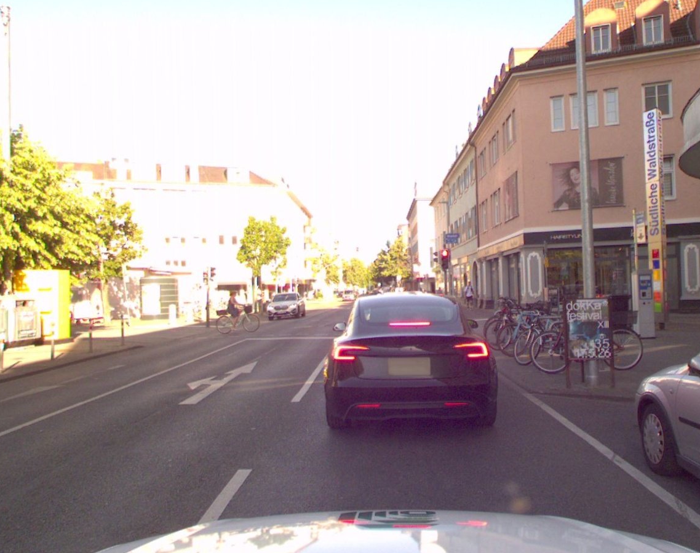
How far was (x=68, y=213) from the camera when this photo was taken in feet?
73.0

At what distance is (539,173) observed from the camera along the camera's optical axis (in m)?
26.8

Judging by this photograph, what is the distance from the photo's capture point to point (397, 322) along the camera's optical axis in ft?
19.3

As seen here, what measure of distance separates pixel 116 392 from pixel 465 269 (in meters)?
38.9

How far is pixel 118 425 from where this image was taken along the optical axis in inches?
281

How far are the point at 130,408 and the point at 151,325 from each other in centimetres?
2480

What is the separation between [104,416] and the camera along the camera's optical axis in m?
7.78

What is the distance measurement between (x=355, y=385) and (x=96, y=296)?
1319 inches

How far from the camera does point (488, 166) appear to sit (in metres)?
35.2

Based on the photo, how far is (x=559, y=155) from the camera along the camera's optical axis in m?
26.3

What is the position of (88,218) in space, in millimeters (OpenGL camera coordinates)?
(-10128, 2212, -23913)

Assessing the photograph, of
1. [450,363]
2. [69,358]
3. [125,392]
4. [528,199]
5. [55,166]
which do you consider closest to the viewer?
[450,363]

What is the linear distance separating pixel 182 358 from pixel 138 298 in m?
31.0

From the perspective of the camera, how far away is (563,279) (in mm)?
31805

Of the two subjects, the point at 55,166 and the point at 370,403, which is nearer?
the point at 370,403

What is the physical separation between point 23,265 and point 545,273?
68.3ft

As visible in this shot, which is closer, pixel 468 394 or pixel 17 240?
pixel 468 394

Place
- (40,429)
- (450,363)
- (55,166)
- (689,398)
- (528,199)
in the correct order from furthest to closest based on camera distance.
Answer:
(528,199)
(55,166)
(40,429)
(450,363)
(689,398)

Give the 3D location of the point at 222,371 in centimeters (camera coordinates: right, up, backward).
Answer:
(-242, -180, -1157)

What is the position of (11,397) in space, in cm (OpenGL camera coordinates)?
(-556, -198, -1012)

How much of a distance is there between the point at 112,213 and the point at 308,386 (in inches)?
1128

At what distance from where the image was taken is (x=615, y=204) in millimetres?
25411

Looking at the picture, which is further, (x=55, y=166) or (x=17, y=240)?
(x=55, y=166)
